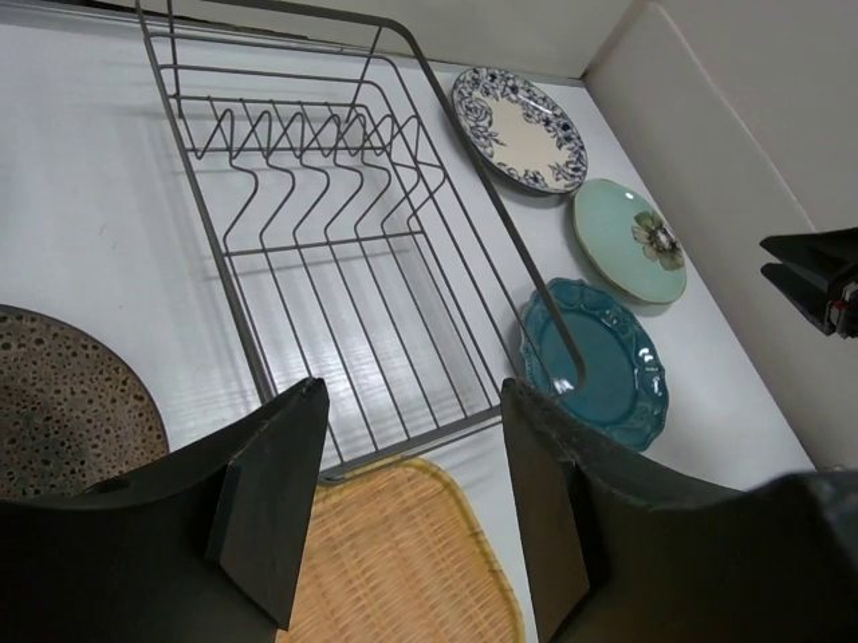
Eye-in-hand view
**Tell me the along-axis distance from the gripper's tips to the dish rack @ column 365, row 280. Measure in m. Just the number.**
0.27

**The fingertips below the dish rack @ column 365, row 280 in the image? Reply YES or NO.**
YES

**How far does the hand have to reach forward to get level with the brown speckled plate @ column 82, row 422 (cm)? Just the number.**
9

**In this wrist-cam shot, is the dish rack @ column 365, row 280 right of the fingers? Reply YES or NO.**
NO

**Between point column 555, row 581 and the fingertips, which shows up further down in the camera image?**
point column 555, row 581

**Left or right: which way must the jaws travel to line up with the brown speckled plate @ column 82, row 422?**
left

